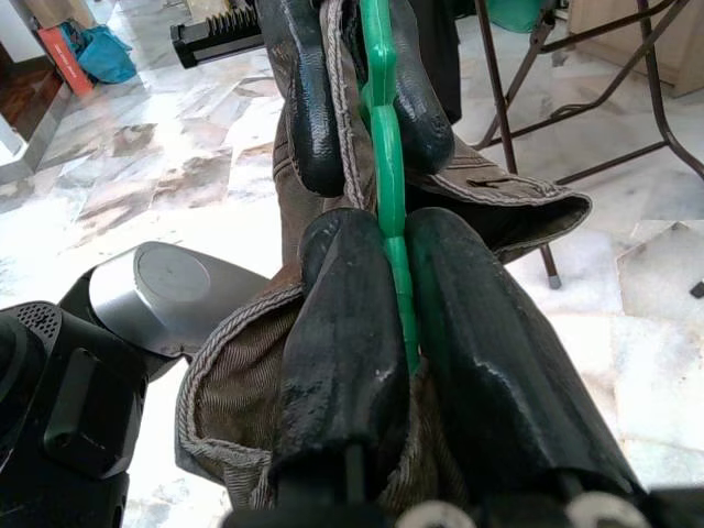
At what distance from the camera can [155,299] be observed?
0.932ft

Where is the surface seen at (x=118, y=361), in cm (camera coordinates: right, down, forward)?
(-13.9, 6.1, 25.5)

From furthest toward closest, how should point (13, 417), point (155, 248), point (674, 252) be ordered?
point (674, 252) > point (155, 248) > point (13, 417)

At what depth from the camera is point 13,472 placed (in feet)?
0.60

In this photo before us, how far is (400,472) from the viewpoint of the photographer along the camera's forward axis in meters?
0.07

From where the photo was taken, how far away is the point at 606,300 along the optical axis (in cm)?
93.3

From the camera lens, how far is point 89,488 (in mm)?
210

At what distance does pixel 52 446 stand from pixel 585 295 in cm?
98.3

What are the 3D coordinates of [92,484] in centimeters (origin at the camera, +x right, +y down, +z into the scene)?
(-12.9, 11.1, 21.3)

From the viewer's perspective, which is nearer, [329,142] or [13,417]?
[329,142]

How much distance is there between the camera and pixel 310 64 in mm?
98

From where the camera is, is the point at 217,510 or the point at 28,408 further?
the point at 217,510

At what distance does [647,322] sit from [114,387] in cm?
96.7

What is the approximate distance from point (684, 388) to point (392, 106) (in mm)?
960

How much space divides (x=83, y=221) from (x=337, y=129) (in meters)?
1.70

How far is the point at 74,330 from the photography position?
23.3 cm

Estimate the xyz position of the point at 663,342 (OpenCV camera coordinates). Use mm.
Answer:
(593, 166, 857)

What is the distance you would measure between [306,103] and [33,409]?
0.637ft

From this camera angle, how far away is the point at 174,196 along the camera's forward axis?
1505 mm

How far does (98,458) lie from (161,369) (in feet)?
0.33

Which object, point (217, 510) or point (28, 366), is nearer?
point (28, 366)

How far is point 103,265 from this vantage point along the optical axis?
11.87 inches

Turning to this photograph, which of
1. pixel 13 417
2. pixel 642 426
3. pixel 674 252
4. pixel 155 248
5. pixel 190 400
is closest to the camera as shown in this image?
pixel 190 400
